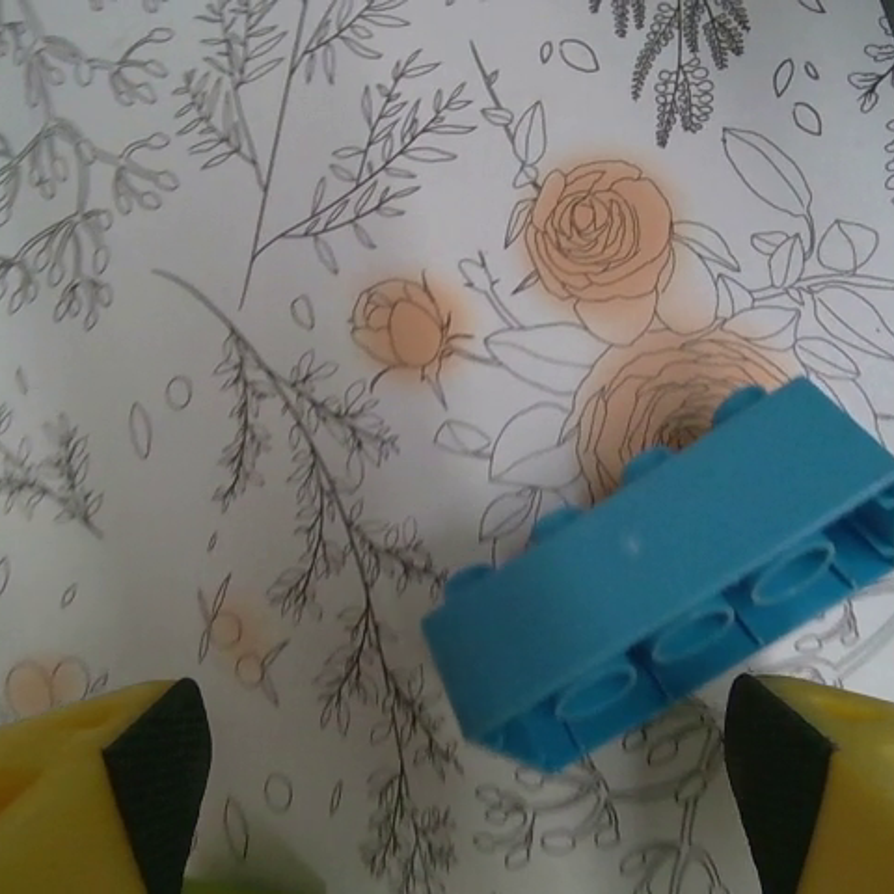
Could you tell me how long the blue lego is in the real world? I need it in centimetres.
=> 6.3 cm
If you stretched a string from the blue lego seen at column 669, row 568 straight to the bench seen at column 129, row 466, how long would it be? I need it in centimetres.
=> 10.9 cm
